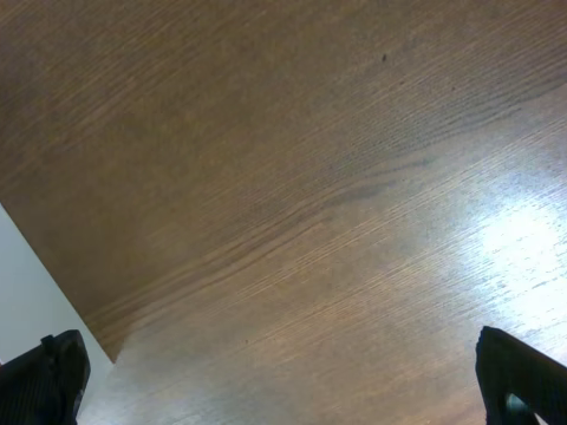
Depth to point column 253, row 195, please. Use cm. About 32.9 cm.
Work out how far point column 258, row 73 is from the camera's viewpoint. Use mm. About 303 mm.
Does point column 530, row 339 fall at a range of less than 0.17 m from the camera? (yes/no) No.
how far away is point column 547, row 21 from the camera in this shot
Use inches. About 11.4 in.
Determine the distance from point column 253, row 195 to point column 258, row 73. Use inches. About 3.9 in.
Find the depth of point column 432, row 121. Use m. About 0.311 m.
